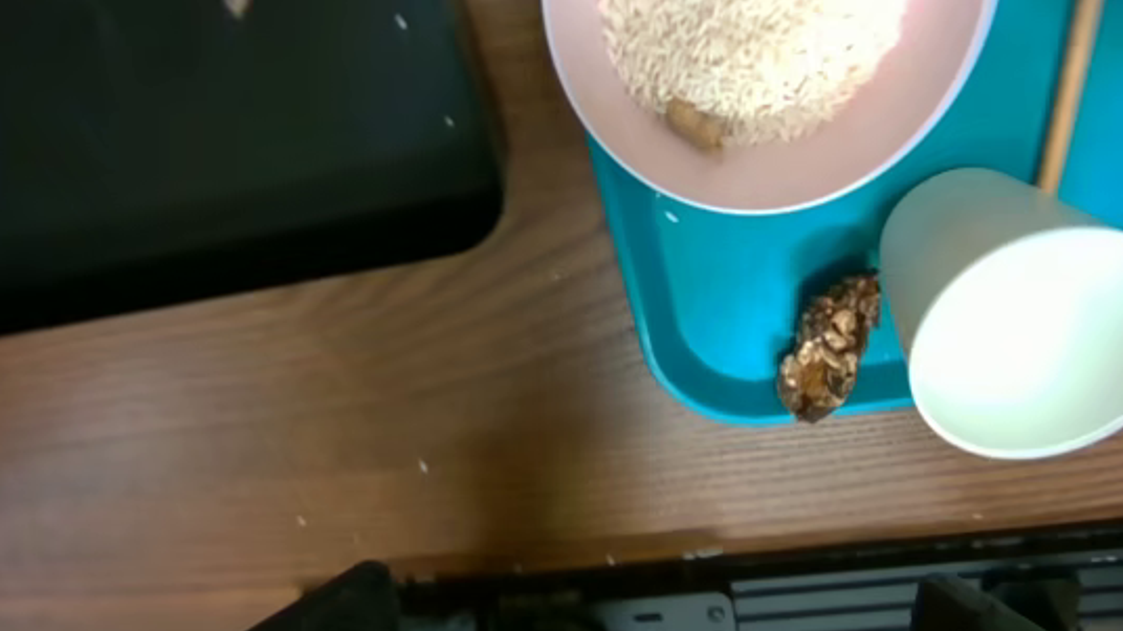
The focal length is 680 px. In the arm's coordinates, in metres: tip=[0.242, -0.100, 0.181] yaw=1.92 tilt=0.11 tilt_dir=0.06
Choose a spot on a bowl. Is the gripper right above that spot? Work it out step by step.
Bowl: at (784, 177)
Spot straight below the gripper: (672, 182)
Error right in the image ≈ 0.037 m
Error up in the image ≈ 0.013 m
Image right, in the arm's axes = (cos(yaw), sin(yaw)) = (cos(1.92), sin(1.92)) = (-0.342, 0.940)
Image up, in the arm's axes = (-sin(yaw), cos(yaw)) = (-0.940, -0.342)
Move = error right × image right + error up × image up = 0.037 × (-0.342, 0.940) + 0.013 × (-0.940, -0.342) = (-0.025, 0.030) m
New position = tip + move = (0.242, -0.100) + (-0.025, 0.030) = (0.217, -0.070) m
Distance to move = √((-0.025)² + 0.030²) = 0.039 m
Lined up (within 0.02 m)? 0.039 ≥ 0.02, so no
